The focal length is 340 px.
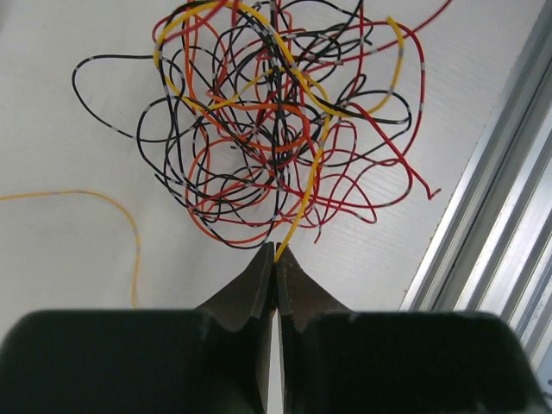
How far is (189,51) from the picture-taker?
8.90 inches

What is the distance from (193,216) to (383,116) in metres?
0.16

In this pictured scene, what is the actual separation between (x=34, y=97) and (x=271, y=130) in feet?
0.53

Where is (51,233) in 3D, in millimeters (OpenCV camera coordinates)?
(-157, 14, 231)

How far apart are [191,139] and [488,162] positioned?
0.23m

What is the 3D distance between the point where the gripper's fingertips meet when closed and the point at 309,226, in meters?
0.10

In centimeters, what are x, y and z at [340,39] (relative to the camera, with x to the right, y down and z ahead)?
(4.4, -12.4, 24.1)

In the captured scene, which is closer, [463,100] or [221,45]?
[221,45]

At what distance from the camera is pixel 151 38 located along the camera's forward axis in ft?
0.75

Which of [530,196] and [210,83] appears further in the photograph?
[530,196]

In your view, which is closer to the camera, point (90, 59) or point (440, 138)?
point (90, 59)

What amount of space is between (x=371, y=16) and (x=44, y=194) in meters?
0.26

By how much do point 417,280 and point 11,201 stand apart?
297 millimetres

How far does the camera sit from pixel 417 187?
255mm

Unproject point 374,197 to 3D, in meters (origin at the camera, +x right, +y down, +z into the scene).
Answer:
(0.072, -0.011, 0.252)

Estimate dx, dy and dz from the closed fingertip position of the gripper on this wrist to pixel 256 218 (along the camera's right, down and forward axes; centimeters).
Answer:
(-1.4, -1.3, 9.5)

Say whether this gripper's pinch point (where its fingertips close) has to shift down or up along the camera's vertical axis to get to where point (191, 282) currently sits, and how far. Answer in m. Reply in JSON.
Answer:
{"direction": "down", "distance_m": 0.033}

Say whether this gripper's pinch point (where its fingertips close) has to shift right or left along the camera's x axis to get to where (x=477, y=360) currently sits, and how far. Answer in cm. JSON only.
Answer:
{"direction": "right", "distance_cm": 2.0}

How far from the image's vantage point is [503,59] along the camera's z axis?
0.26 metres

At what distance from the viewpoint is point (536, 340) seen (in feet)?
0.90

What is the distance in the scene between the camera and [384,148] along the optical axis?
250 mm

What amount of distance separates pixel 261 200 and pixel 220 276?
0.205ft

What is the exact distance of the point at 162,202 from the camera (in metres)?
0.24

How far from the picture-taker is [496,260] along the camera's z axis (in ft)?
0.87

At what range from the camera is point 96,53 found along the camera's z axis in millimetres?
226
